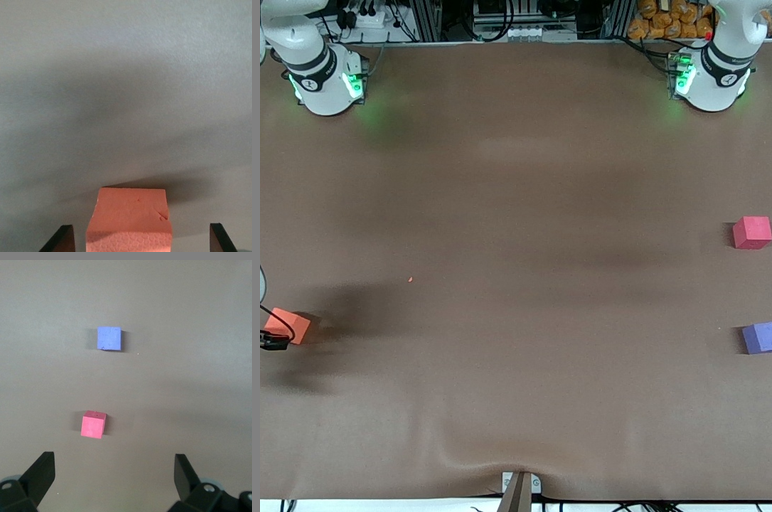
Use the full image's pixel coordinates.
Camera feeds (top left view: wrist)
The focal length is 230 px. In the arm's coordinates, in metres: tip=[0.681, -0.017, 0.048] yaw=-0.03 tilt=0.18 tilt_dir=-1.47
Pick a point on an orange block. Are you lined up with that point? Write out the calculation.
Orange block: pixel (129, 238)
Where the gripper would land: (142, 227)
Offset right in the image ≈ -0.009 m
Offset up in the image ≈ -0.004 m
Image right, in the arm's axes = (cos(yaw), sin(yaw)) = (cos(-0.03), sin(-0.03)) = (1.000, -0.030)
Image up, in the arm's axes = (-sin(yaw), cos(yaw)) = (0.030, 1.000)
Move = offset right × image right + offset up × image up = -0.009 × (1.000, -0.030) + (-0.004) × (0.030, 1.000) = (-0.009, -0.004) m
Target = tip + move = (0.681, -0.017) + (-0.009, -0.004) = (0.672, -0.021) m
Length of the move = √((-0.009)² + (-0.004)²) = 0.010 m
Lined up (within 0.02 m)? 0.010 < 0.02, so yes
